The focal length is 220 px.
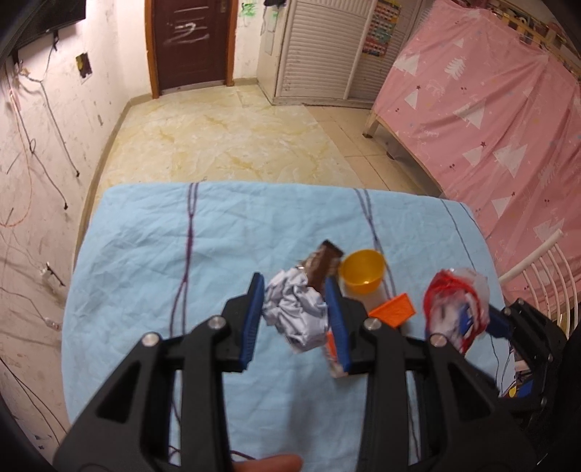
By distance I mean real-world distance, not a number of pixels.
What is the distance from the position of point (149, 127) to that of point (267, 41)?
1296mm

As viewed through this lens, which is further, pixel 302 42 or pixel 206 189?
pixel 302 42

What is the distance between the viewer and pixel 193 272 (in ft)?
0.619

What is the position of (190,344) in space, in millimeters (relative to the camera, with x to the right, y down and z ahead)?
(-34, 38, 62)

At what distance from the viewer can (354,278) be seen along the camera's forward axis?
0.204 m

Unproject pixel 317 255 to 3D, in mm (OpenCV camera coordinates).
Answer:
(21, 23, 204)

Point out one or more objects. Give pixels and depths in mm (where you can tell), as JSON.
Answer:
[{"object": "yellow cup", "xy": [362, 271], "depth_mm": 206}, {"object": "light blue cloth", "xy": [153, 254], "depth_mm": 188}, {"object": "pink patterned sheet", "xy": [490, 109]}, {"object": "brown wrapper", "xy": [324, 267], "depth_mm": 196}, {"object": "crumpled white paper ball", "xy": [296, 315], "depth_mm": 101}]

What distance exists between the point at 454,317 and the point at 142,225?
0.276 m

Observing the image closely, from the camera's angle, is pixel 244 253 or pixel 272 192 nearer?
pixel 244 253

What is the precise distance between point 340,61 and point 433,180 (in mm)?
1352

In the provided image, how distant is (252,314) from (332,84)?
2.281 meters

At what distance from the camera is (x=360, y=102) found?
2065mm

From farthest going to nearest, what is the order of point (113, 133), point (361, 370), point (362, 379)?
point (113, 133) > point (362, 379) > point (361, 370)

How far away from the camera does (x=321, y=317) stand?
102 mm

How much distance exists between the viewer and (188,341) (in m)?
0.063

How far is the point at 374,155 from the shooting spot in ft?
5.408

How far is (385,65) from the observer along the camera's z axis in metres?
1.744

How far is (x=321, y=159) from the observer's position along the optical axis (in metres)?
1.489
